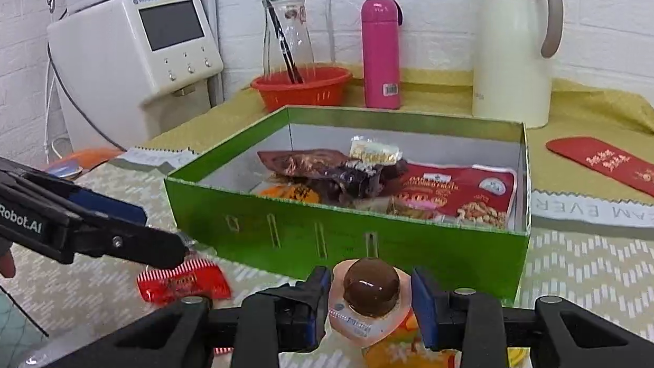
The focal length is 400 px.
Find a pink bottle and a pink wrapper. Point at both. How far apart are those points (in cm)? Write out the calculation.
Pink bottle: at (381, 51), depth ≈ 64.1 cm
Pink wrapper: at (371, 289), depth ≈ 13.7 cm
Gap in the image plane ≈ 25.3 cm
Depth gap = 64.1 - 13.7 = 50.4 cm
Straight-line distance = sqrt(gap in the image plane^2 + depth gap^2) = sqrt(25.3^2 + 50.4^2) = 56.4 cm
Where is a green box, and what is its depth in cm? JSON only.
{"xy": [344, 236], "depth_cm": 24.6}
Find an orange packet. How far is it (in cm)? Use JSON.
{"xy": [408, 358], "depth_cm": 19.1}
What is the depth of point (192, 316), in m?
0.08
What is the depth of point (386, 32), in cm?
62.9
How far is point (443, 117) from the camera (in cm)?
40.4
